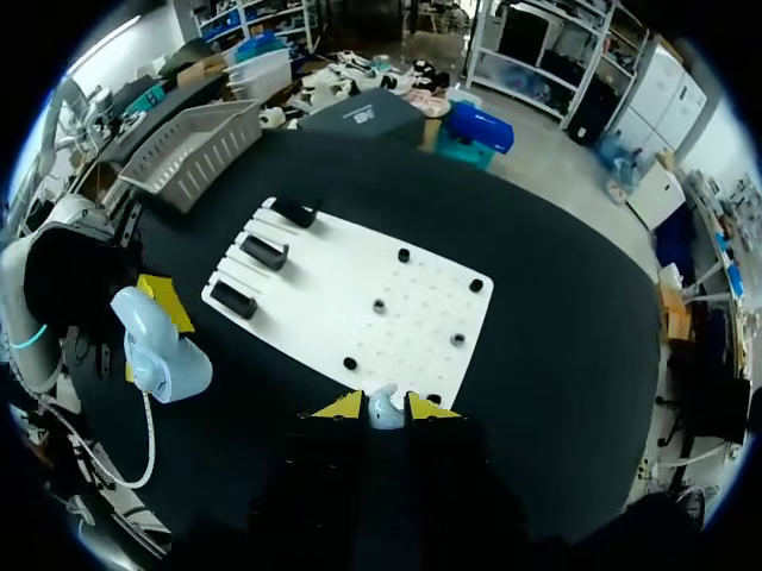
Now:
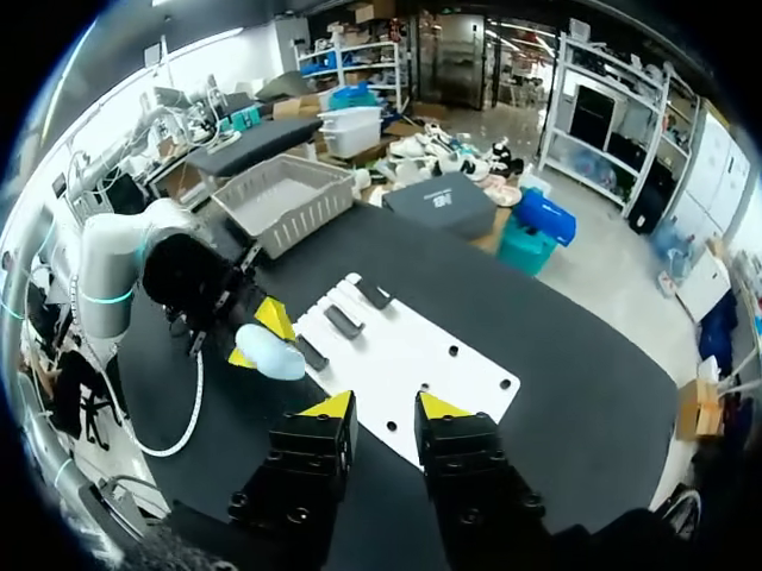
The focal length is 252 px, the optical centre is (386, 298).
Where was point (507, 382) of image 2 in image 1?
[478, 283]
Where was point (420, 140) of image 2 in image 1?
[334, 69]
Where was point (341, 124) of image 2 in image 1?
[248, 73]
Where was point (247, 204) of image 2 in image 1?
[155, 170]
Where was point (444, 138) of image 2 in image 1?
[360, 62]
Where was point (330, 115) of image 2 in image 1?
[236, 68]
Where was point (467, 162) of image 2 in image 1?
[387, 77]
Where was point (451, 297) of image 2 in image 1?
[389, 198]
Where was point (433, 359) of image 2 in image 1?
[380, 270]
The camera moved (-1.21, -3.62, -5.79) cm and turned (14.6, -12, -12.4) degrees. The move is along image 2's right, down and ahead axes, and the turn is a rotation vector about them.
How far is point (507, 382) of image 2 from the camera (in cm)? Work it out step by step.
Match in image 1: (478, 283)
Lens distortion: too large to triangulate
Depth ≈ 27.0 cm
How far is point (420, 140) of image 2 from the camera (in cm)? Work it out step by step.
Match in image 1: (334, 69)
Lens distortion: too large to triangulate
Depth ≈ 118.0 cm
